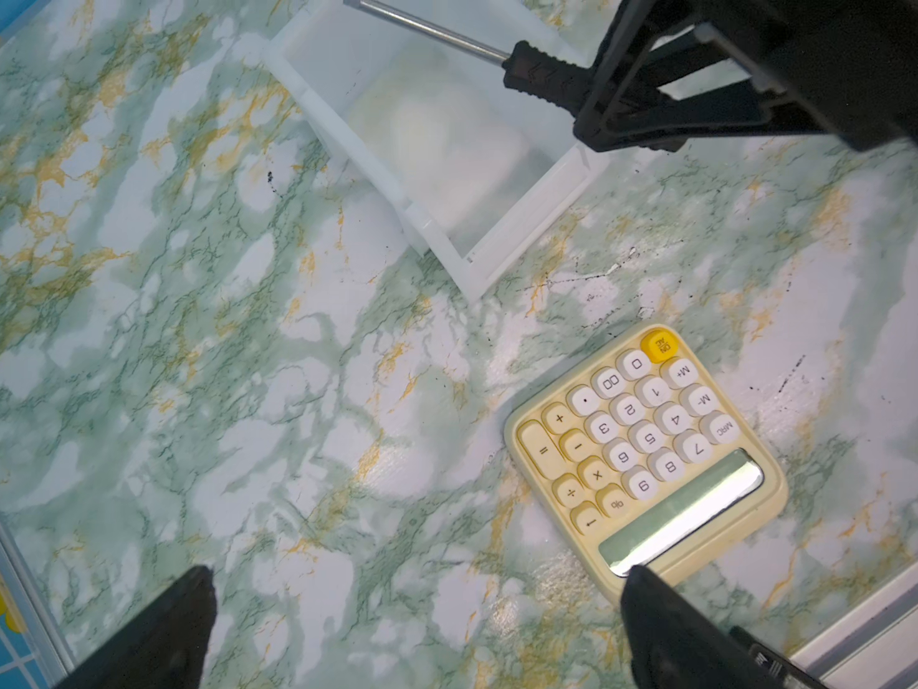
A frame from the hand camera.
Q1. Report the distance the white rectangular low-walled plastic bin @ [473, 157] lies ahead of the fingertips along the gripper's heading. Answer in a sentence.
A1. The remaining forward travel before the fingers are even with the white rectangular low-walled plastic bin is 26.9 centimeters.

Q2. To point the jaws dead-on at the white rectangular low-walled plastic bin, how much should they move horizontally and vertically in the end effector's frame? Answer in a sentence.
A2. Centering the claw on the white rectangular low-walled plastic bin means moving it 4.9 centimeters to the right and 6.8 centimeters up.

Q3. The calculator — how far ahead of the fingertips along the approach axis? Answer in a sentence.
A3. Along where the gripper points, the separation between its tips and the calculator is 13.2 centimeters.

Q4. The gripper must shift which way to line up with the calculator, left or right? Answer in a sentence.
A4. Relative to the end effector, the calculator falls on the right.

